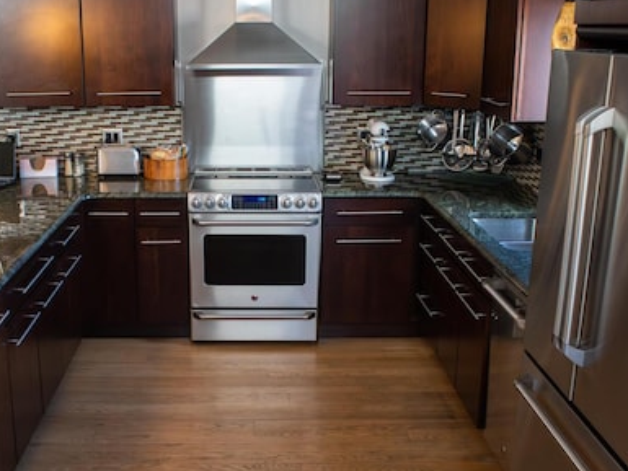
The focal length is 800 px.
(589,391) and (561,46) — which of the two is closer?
(589,391)

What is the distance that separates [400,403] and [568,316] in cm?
189

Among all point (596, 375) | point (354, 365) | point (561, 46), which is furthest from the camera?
point (354, 365)

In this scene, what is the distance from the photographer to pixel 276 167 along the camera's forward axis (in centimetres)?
507

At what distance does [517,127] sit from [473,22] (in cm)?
61

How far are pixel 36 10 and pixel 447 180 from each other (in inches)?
101

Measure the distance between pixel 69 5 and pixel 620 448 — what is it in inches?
145

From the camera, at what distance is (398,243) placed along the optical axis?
15.2ft

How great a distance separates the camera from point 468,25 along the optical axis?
14.2 feet

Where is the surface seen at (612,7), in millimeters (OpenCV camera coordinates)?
(812, -623, 2272)

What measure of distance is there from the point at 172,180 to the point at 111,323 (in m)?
0.93

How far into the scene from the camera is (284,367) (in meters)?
4.37

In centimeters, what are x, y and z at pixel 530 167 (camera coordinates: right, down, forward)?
(117, -37, 446)

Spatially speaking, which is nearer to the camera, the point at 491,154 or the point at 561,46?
the point at 561,46

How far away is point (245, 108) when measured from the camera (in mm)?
5007

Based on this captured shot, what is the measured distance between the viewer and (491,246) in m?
3.34

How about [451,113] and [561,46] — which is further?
[451,113]

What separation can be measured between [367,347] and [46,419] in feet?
6.12

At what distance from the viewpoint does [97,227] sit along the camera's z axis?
447cm

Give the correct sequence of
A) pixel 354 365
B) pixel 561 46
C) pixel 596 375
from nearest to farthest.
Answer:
pixel 596 375 → pixel 561 46 → pixel 354 365

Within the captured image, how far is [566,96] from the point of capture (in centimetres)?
234

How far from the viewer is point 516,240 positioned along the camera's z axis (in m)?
3.91

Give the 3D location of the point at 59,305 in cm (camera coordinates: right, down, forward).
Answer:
(-126, 35, 388)
